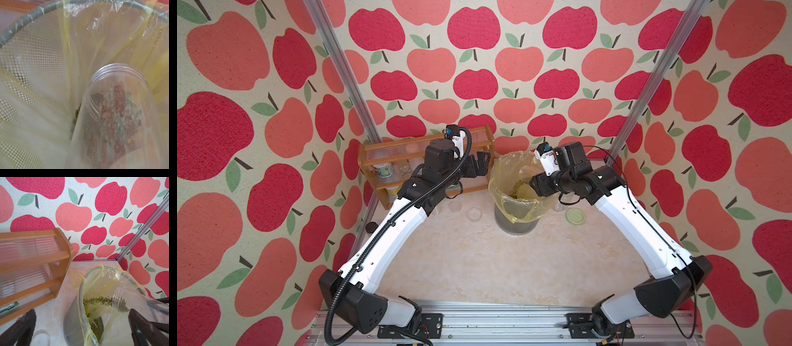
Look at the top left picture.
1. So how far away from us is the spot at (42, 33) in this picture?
approx. 7.5 inches
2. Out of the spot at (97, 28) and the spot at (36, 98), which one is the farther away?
the spot at (36, 98)
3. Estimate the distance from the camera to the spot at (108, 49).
approx. 8.1 inches
